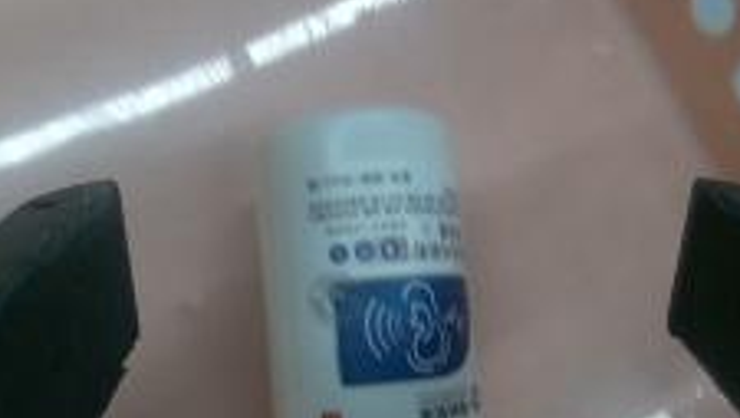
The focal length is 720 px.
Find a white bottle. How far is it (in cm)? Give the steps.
Location: (360, 209)
Edges: (273, 394), (473, 378)
Apparent span = sqrt((473 - 273)^2 + (394 - 378)^2) = 201 px
True span: about 2.8 cm
Distance = focal length * true span / apparent span = 720 * 2.8 / 201 = 10.0 cm
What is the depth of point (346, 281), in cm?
9.6
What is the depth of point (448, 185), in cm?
10.3
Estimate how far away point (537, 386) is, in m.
0.129
